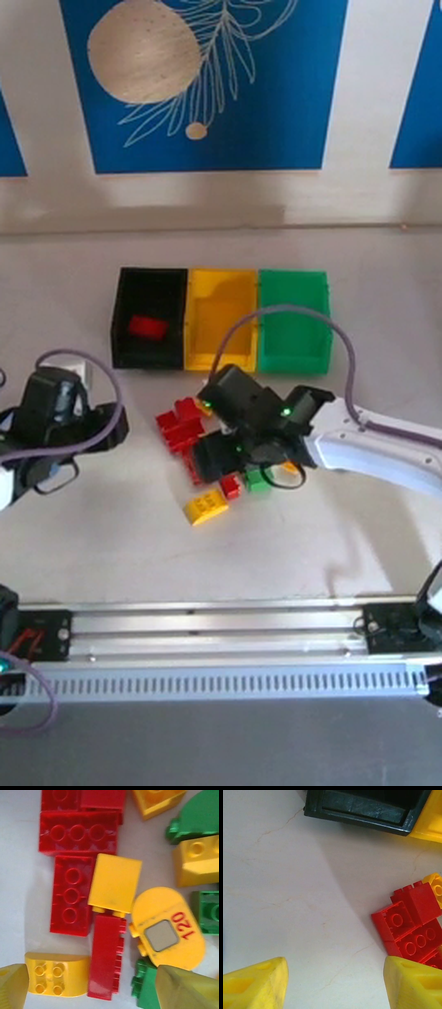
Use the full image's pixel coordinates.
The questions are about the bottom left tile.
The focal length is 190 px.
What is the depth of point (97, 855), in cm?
14.9
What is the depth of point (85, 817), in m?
0.148
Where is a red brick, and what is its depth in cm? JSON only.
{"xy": [105, 956], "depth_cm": 14.1}
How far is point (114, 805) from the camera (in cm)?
13.4
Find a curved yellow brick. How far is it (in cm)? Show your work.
Position in the image: (57, 975)
Endpoints: (55, 996), (57, 954)
Apparent span = √((57 - 55)² + (996 - 954)²) = 42 px
True span ≈ 3.5 cm
Depth = focal length × true span / apparent span = 190 × 3.5 / 42 = 15.8 cm
